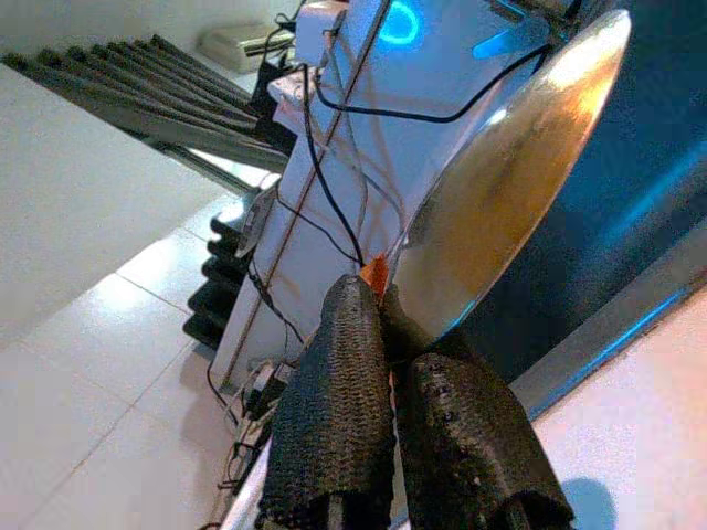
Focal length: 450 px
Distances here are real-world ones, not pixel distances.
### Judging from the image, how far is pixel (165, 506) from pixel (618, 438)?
about 89.3 centimeters

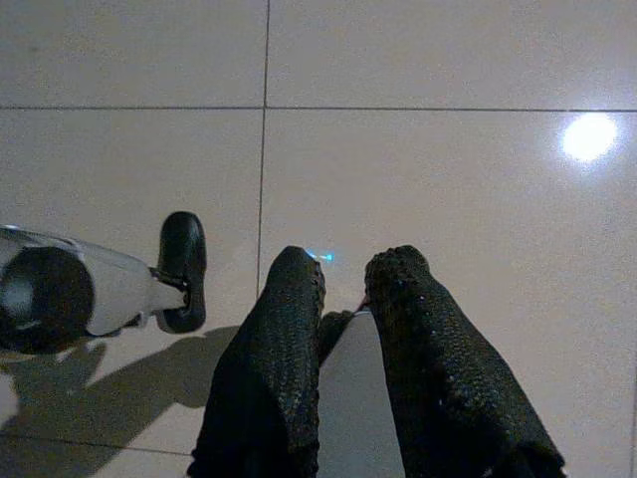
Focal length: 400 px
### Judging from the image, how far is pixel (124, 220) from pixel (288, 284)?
about 64.9 centimeters

